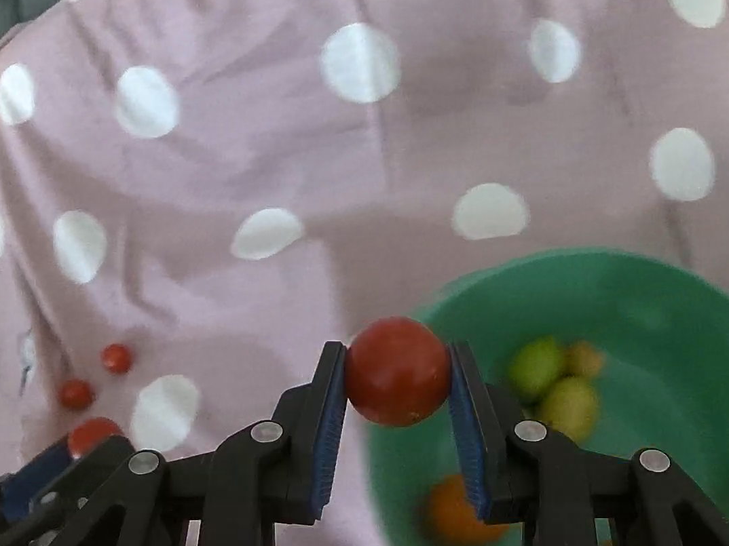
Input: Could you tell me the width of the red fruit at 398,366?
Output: It measures about 2.7 cm.
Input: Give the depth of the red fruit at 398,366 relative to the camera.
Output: The depth is 10.3 cm.
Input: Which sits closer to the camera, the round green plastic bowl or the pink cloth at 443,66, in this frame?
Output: the round green plastic bowl
